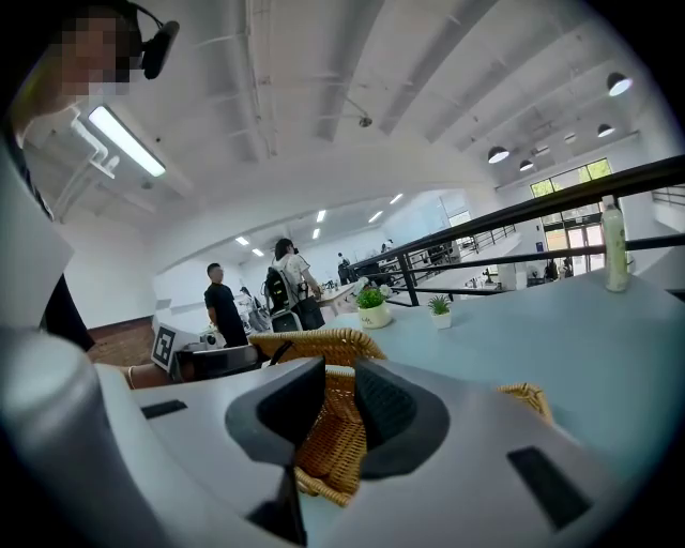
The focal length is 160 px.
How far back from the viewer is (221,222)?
2.138m

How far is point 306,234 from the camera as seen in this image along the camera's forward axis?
4.909m

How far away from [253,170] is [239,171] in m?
0.249

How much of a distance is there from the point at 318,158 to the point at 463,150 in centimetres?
411.0

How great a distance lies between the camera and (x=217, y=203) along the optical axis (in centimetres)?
211.9

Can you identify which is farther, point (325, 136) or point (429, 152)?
point (429, 152)

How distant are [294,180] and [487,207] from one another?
221.18 inches

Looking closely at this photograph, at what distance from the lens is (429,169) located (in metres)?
3.123

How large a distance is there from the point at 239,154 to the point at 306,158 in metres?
1.156

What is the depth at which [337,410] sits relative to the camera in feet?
0.724

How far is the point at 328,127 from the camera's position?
7.395 ft

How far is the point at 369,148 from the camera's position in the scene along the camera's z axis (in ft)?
9.127

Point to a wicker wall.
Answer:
[333, 450]

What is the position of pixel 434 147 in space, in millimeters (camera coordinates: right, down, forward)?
(2367, -3386, 3172)

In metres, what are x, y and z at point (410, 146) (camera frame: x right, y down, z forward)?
(1.598, -3.102, 3.012)

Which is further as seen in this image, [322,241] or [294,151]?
[322,241]

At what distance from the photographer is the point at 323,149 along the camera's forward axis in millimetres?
2562
